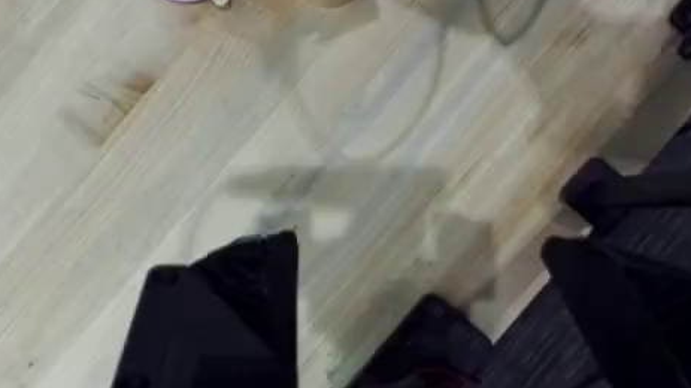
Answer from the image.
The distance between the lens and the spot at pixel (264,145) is 45.3 centimeters.
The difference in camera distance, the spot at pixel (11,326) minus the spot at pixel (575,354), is -89.7 centimeters.
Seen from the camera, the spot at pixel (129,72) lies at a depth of 44.6 centimeters.
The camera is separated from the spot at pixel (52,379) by 43.4 centimeters.
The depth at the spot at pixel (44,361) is 43.3 centimeters.
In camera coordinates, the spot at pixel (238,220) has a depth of 45.0 centimeters.
